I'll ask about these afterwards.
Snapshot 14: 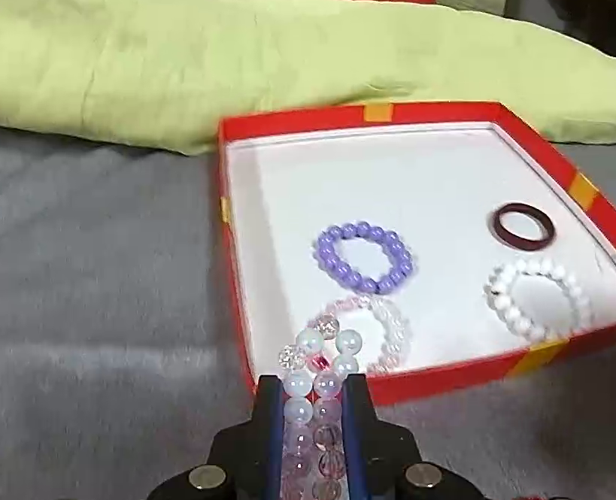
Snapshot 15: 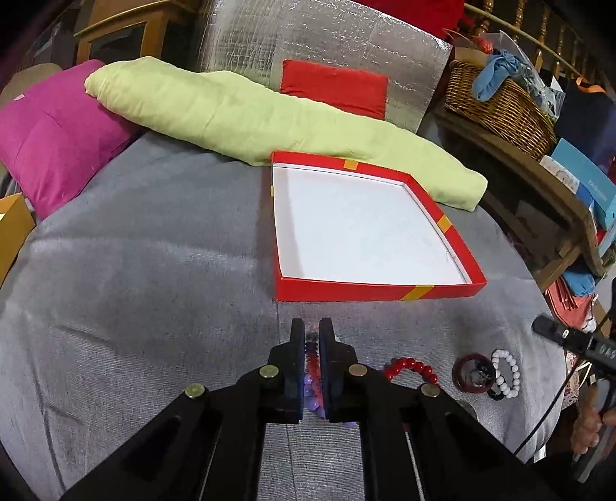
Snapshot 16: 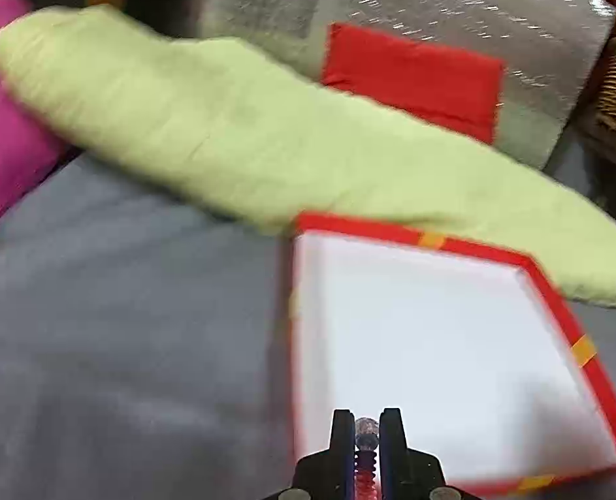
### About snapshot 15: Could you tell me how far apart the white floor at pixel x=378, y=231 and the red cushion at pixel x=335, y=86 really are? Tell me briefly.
They're about 28.4 in apart.

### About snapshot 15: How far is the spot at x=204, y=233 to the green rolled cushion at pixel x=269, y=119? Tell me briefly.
About 9.2 in, straight-line.

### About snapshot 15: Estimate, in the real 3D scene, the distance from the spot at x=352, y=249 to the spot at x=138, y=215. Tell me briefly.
10.0 in or so.

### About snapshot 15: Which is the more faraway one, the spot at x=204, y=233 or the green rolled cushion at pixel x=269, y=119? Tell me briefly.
The green rolled cushion at pixel x=269, y=119 is the farther one.

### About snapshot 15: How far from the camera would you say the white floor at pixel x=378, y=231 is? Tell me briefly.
It's about 11.6 in away.

